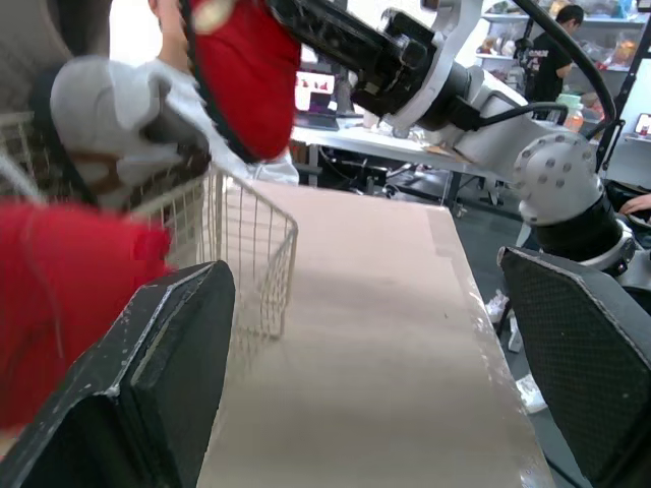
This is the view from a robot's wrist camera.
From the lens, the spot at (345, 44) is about 215 mm away.
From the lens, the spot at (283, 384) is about 293 mm away.
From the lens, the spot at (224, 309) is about 87 mm away.
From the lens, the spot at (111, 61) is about 207 mm away.
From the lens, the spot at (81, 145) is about 213 mm away.
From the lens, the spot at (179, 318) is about 67 mm away.
